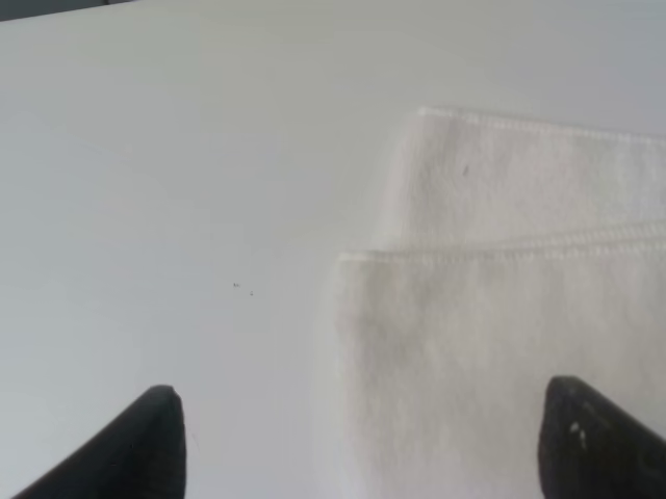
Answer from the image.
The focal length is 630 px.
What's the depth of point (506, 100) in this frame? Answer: 33.9 cm
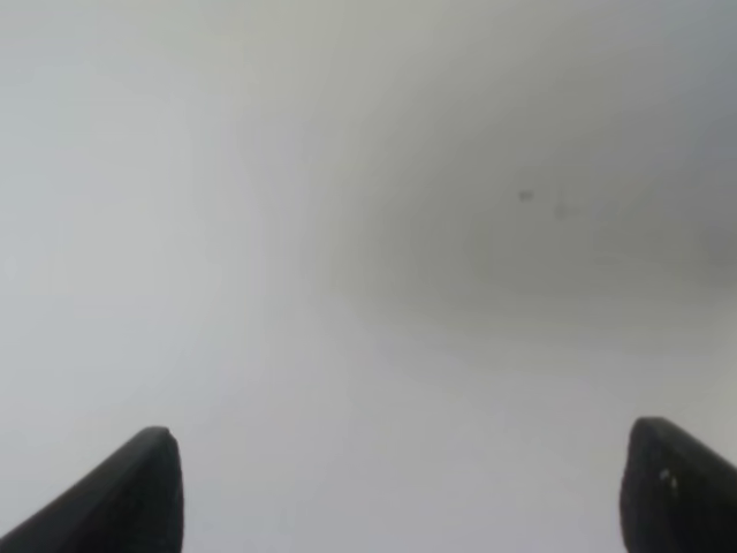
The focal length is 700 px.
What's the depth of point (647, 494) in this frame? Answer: 10.1 cm
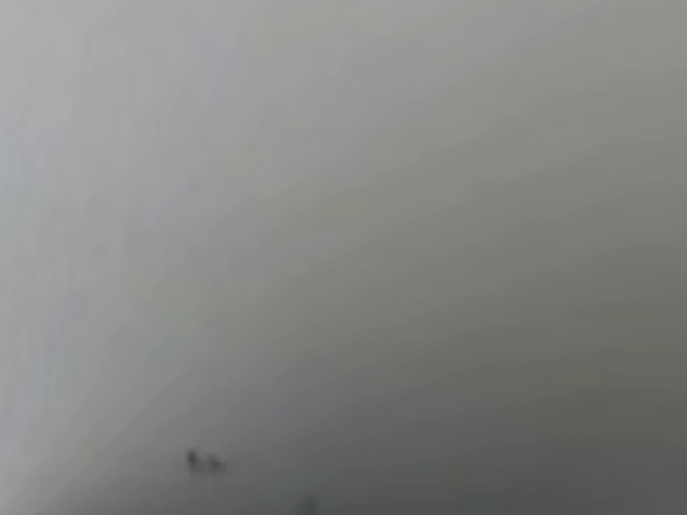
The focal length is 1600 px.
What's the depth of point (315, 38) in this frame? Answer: 11.7 cm
